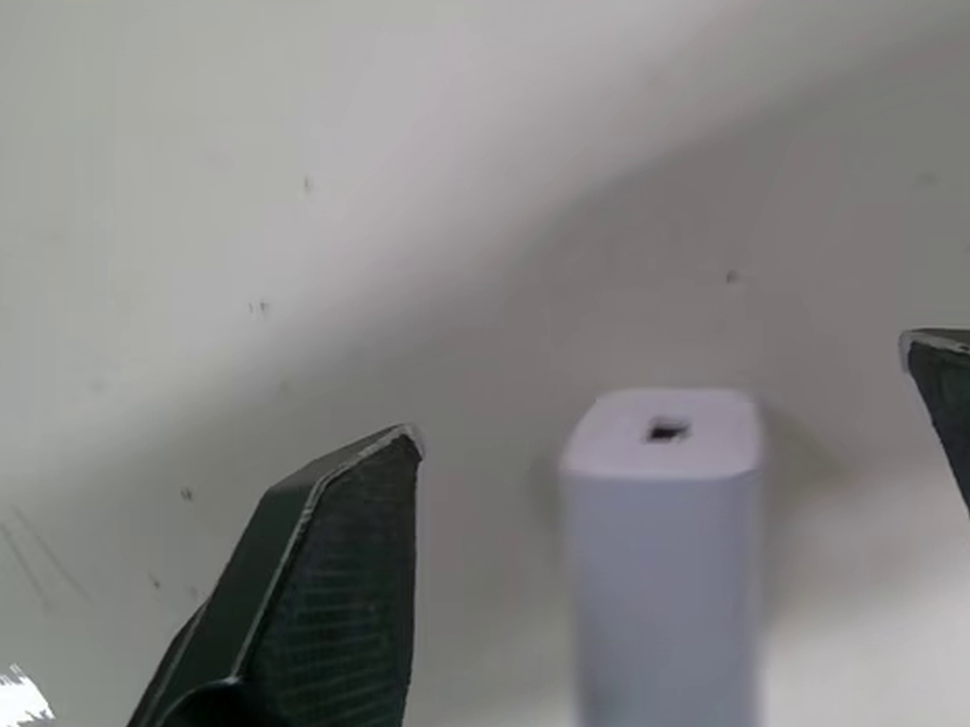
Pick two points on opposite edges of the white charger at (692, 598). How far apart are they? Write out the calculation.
Physical span ≈ 2.2 cm
Edge pixels: (572, 598), (761, 598)
Span in the image = 761 − 572 = 189 px
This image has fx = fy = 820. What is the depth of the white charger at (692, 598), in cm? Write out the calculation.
Depth = focal length × physical span ÷ span in the image = 820 × 2.2 ÷ 189 = 9.5 cm
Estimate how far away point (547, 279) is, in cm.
11.7
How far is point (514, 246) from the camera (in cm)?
11.7
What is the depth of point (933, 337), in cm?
9.5
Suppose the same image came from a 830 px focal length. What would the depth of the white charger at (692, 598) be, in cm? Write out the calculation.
Depth = focal length × physical span ÷ span in the image = 830 × 2.2 ÷ 189 = 9.7 cm
